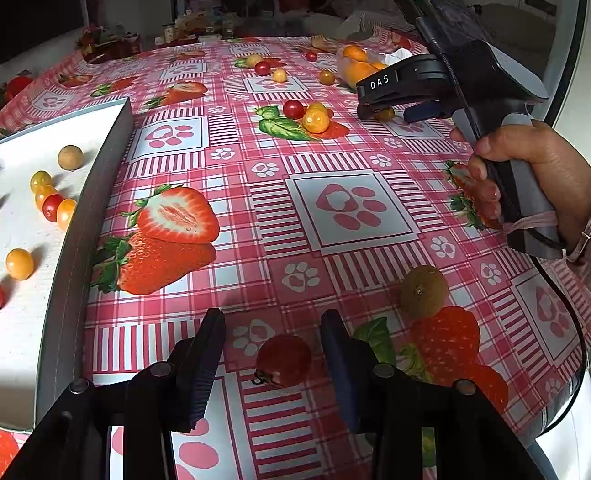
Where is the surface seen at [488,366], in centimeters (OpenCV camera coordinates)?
(10.6, 6.7, 11.5)

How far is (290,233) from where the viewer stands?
0.542ft

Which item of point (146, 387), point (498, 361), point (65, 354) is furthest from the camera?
point (498, 361)

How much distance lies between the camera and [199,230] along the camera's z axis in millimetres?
161

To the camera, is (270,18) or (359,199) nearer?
(359,199)

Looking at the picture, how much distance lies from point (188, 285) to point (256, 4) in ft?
16.356

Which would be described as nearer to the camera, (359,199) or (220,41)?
(359,199)

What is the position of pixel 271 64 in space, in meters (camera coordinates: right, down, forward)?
(-0.034, -0.293, 0.404)

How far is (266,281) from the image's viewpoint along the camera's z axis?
0.467 ft

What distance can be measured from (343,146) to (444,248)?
0.400ft

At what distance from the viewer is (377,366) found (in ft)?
0.242

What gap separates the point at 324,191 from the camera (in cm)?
19.1

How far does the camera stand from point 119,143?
0.199 metres

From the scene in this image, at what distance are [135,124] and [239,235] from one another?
0.207 meters

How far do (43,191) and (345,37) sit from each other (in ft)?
5.670

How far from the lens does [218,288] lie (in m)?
0.137

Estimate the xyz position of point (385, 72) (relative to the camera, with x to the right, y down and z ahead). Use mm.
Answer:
(68, -121, 172)

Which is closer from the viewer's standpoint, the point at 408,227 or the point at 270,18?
the point at 408,227

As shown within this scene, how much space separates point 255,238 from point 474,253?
14.7 centimetres

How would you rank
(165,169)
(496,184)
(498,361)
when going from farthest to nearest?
1. (165,169)
2. (496,184)
3. (498,361)

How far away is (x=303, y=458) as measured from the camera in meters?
0.088

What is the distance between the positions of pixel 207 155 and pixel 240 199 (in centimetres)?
6.2

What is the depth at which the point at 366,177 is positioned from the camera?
0.683 ft
